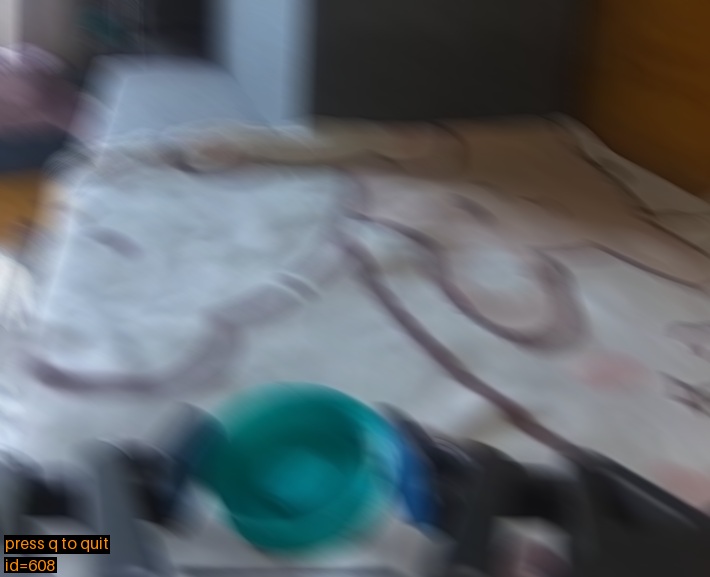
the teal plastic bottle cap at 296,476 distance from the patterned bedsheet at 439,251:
11.6 inches
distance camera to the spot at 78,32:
57.0 inches
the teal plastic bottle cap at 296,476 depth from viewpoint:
5.3 inches
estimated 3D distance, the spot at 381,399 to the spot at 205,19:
45.0 inches
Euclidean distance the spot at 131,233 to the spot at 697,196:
21.9 inches
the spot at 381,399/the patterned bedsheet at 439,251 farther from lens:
the patterned bedsheet at 439,251
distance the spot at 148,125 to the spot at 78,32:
43.9 inches
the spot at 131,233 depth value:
15.6 inches
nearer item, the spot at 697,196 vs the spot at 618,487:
the spot at 618,487
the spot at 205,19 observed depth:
44.8 inches
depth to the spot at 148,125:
26.8 inches
